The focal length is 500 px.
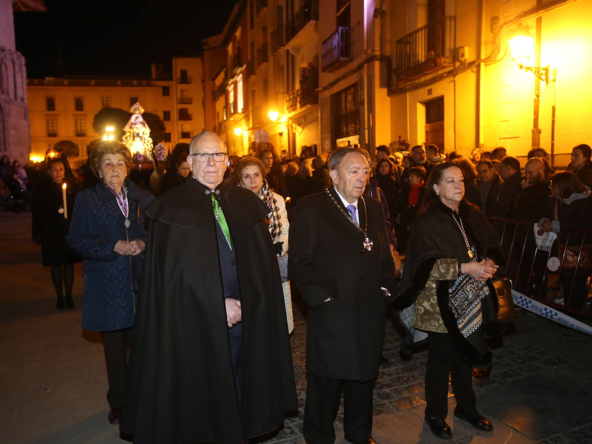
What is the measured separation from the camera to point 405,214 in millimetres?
8201

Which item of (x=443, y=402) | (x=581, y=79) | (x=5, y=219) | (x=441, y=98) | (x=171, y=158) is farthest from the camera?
(x=5, y=219)

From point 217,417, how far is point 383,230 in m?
1.57

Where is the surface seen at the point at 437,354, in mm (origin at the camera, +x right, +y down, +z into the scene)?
(982, 920, 3468)

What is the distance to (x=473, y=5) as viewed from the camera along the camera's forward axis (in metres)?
10.6

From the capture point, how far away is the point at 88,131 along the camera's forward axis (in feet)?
203

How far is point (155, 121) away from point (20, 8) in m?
12.9

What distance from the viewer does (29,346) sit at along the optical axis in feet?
17.4

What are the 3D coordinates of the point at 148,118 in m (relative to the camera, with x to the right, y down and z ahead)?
(-7.84, -5.51, 26.23)

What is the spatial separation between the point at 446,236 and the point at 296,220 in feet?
3.39

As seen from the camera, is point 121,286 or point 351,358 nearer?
point 351,358

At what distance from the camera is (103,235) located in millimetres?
3613

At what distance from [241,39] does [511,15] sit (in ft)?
88.0

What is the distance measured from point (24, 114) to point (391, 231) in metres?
29.8

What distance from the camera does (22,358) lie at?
16.3 ft

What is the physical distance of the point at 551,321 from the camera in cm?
578

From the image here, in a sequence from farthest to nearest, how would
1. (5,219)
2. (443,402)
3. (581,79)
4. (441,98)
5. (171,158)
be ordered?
(5,219), (441,98), (581,79), (171,158), (443,402)

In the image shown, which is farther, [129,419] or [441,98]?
[441,98]

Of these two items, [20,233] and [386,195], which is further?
[20,233]

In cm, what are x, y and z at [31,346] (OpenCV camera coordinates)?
(-284, 134, 530)

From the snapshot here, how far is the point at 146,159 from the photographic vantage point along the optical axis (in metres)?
13.4

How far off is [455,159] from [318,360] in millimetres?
4845

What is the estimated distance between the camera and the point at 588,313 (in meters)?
5.35
